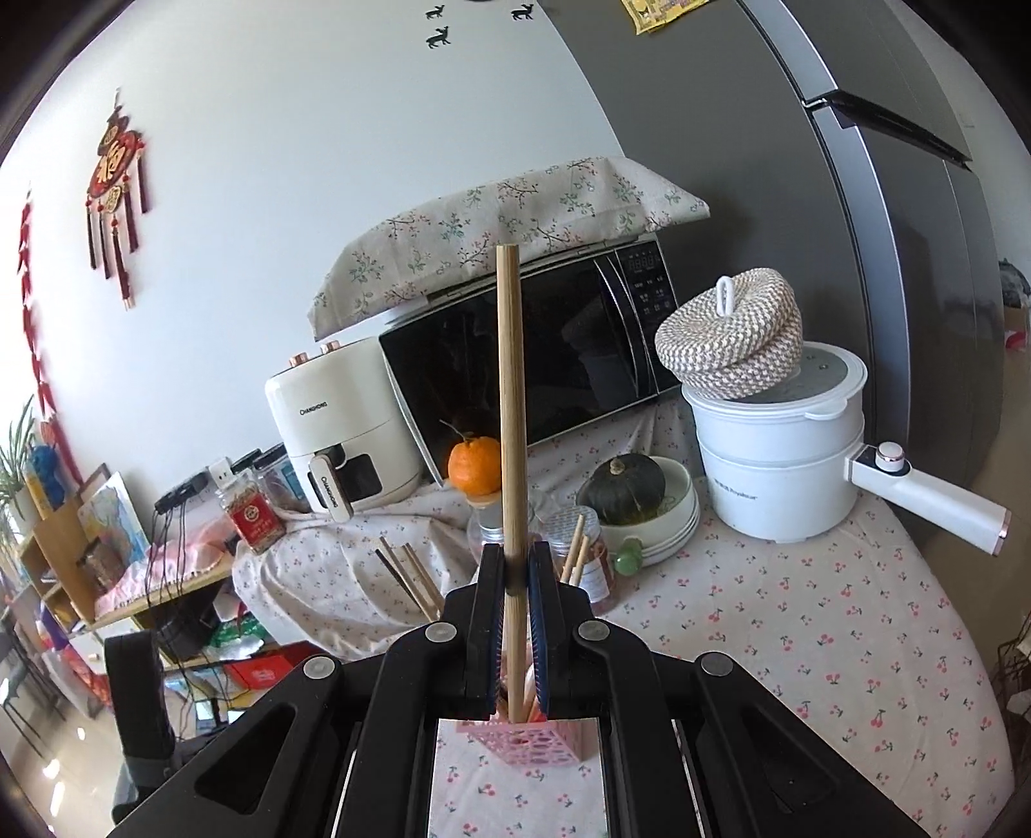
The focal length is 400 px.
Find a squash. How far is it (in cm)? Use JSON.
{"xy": [474, 461], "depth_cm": 47.2}
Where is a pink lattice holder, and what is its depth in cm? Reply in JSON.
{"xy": [542, 743], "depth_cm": 24.1}
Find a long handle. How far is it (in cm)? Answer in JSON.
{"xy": [513, 461], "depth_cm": 11.4}
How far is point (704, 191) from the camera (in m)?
0.545
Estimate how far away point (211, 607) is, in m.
0.760
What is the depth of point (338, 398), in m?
0.591
